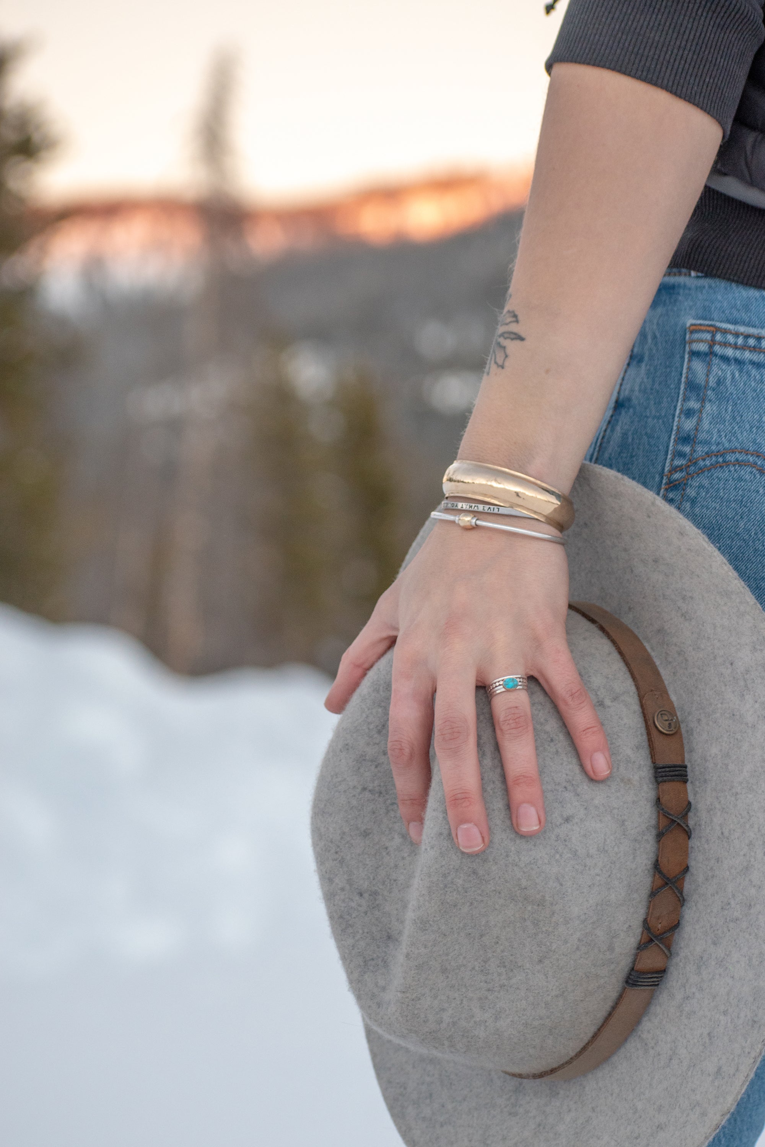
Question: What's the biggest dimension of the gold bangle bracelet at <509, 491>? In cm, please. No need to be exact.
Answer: Roughly 7cm at its longest.

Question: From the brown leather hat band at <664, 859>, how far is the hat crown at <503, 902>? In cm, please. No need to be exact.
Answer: About 8cm apart.

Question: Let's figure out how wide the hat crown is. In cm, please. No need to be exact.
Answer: Maybe 17cm.

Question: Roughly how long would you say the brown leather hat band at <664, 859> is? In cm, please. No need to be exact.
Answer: It's 22cm long.

